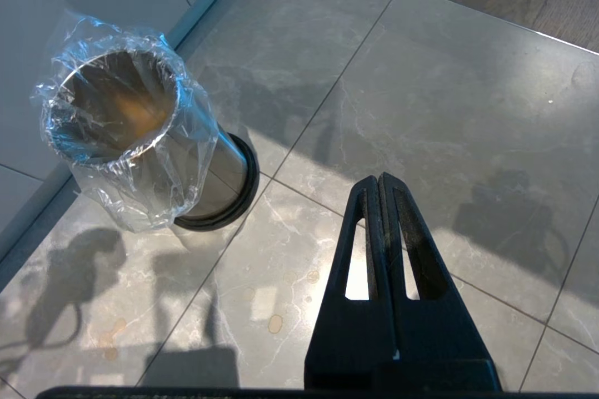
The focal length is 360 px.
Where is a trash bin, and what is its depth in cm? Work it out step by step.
Pixel: (166, 170)
Edges: (80, 186), (204, 90)
Apparent size = √((204 − 80)² + (186 − 90)²) = 157 px
Real size ≈ 22.3 cm
Distance = focal length × real size / apparent size = 360 × 22.3 / 157 = 51.1 cm
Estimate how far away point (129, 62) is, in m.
0.534
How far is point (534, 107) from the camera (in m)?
0.759
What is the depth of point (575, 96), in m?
0.758
